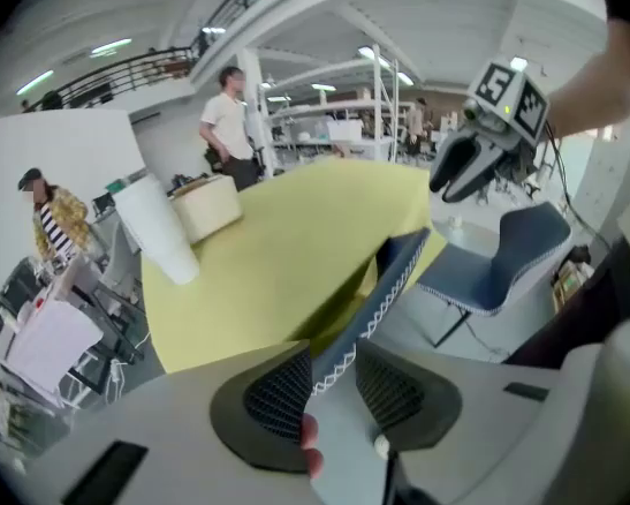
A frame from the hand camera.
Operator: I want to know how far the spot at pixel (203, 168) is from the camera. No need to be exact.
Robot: 5.0 m.
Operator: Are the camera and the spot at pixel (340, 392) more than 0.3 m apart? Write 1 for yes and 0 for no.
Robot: 1
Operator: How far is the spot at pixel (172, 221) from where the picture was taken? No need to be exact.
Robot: 0.3 m.
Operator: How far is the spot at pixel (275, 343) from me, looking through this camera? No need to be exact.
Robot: 0.2 m.
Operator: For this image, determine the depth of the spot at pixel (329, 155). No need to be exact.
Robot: 2.3 m.
